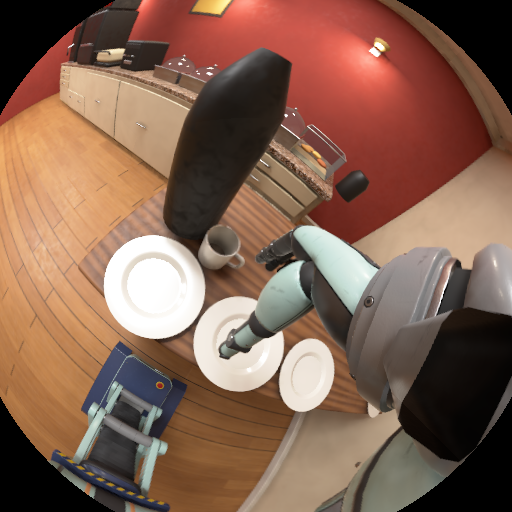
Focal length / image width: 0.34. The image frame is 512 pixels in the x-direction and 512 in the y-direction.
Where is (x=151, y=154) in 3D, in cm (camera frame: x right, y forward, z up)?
(-101.9, 130.7, 99.0)

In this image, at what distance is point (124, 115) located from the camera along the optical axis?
40.02 inches

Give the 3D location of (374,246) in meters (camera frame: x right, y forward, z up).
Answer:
(1.524, 1.910, 0.122)

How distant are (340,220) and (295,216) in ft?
4.31

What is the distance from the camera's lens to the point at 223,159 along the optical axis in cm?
26.3

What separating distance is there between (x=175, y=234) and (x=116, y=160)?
1833 millimetres

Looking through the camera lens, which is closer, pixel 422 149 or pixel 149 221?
pixel 149 221

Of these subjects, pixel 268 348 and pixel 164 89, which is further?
pixel 164 89

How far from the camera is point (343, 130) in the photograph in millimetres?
1398

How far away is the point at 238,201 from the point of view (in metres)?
0.65

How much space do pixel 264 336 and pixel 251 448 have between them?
1.73 m

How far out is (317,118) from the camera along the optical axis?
1.42m

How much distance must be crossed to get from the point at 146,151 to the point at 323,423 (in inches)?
117.27

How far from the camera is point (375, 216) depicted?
1.92m

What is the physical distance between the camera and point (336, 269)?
7.0cm

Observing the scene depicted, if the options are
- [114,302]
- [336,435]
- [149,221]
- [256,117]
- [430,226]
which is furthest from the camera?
[430,226]

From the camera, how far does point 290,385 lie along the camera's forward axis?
1.377 ft

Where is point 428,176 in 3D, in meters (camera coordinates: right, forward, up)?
(2.021, 1.194, 0.931)

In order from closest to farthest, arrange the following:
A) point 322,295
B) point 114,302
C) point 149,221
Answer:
point 322,295 < point 114,302 < point 149,221

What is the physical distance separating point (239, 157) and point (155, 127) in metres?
1.51

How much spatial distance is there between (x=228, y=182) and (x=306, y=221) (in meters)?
2.24

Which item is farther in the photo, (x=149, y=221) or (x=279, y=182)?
(x=279, y=182)

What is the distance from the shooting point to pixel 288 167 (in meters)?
1.03
